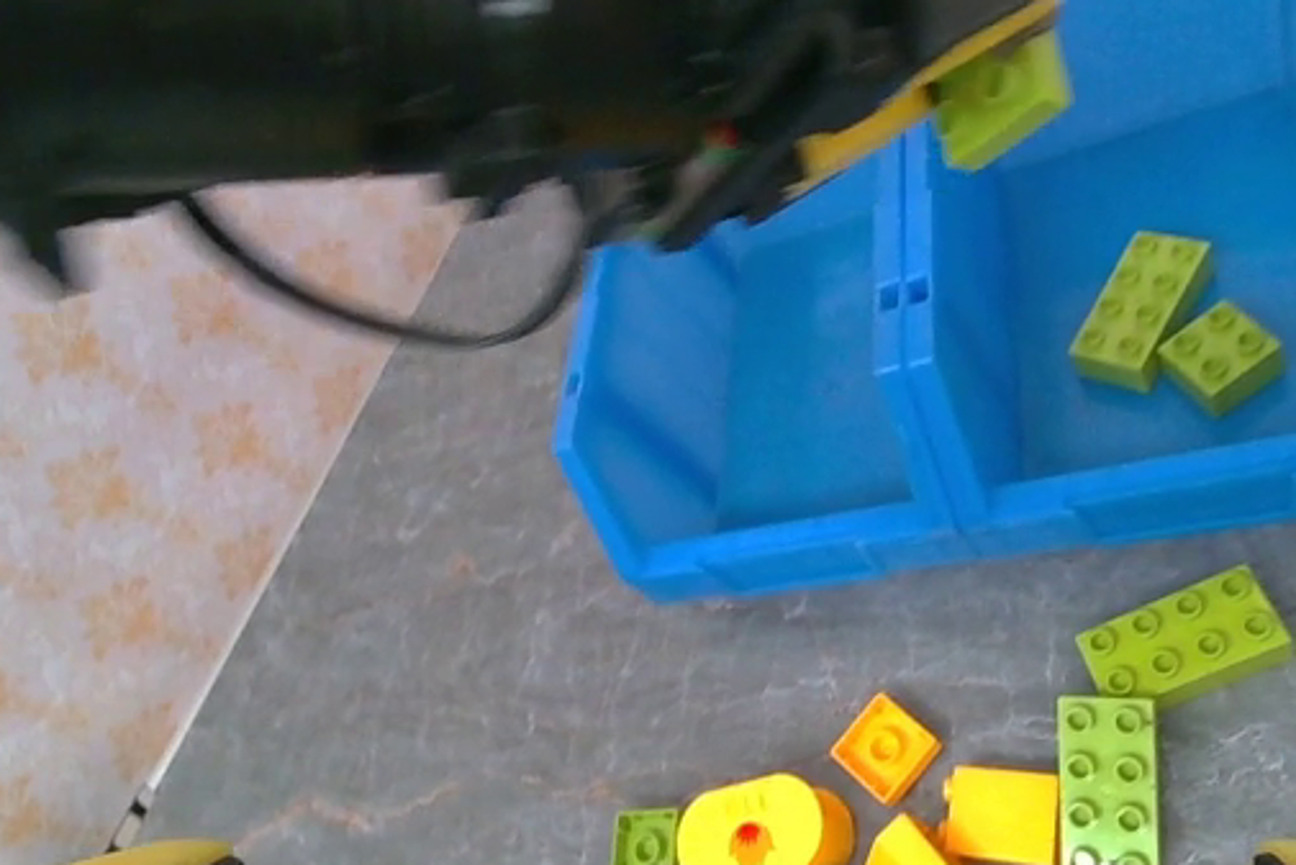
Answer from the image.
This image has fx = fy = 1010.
Is the green lego at (1207, 635) too wide to fit between the fingers when they open to 2 inches?
Answer:
no
Which way does the green lego at (1207, 635) need to move, left or right, to be horizontally centred in the photo?
Answer:
left
Is the blue bin at (825, 396) to the right of the green lego at (1207, 635) or to the left of it, in the image?
Answer:
left
Which way does the green lego at (1207, 635) have to go in the picture to reach the blue bin at (825, 396)? Up or down?
Answer:
up
